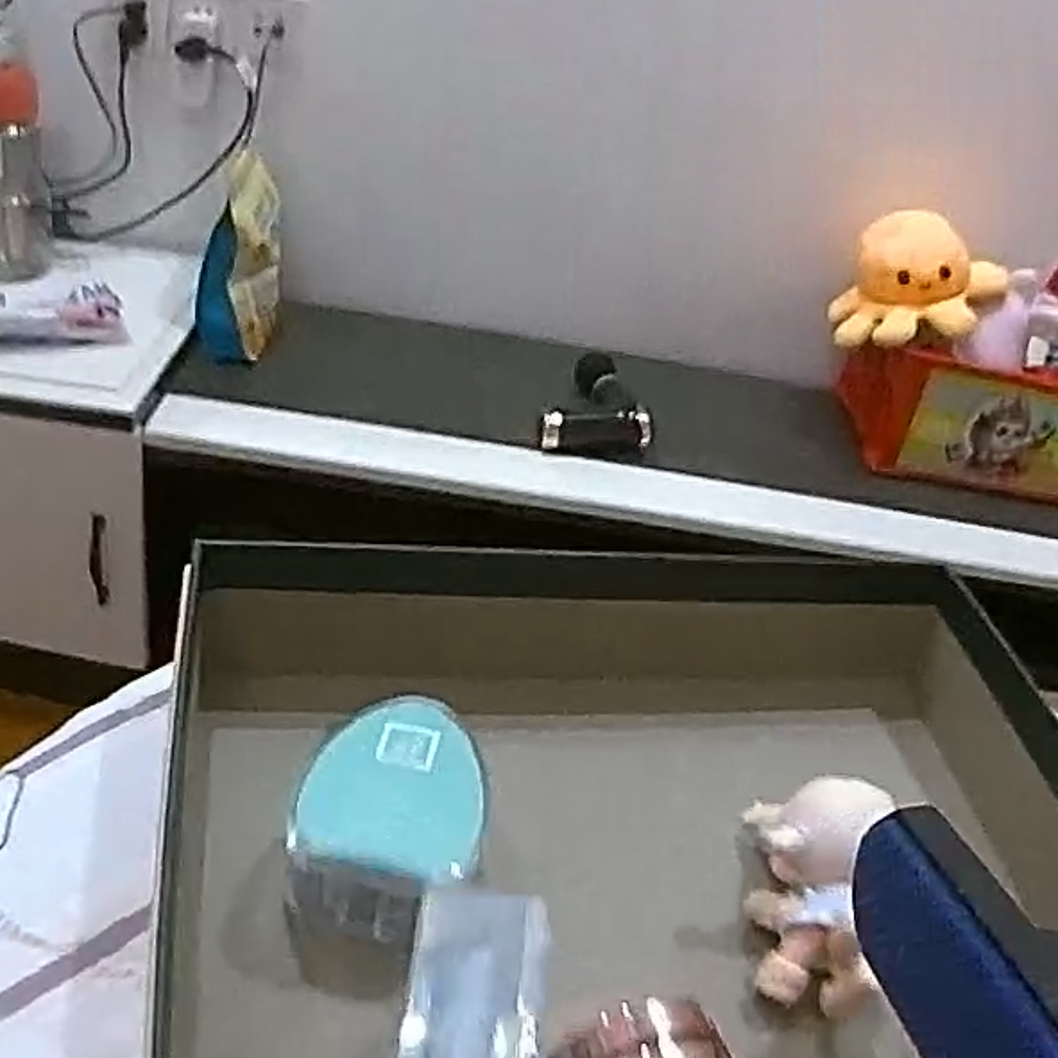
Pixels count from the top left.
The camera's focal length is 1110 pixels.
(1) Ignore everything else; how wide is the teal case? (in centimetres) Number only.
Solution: 5.1
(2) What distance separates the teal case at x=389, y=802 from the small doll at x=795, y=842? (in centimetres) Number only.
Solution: 11.8
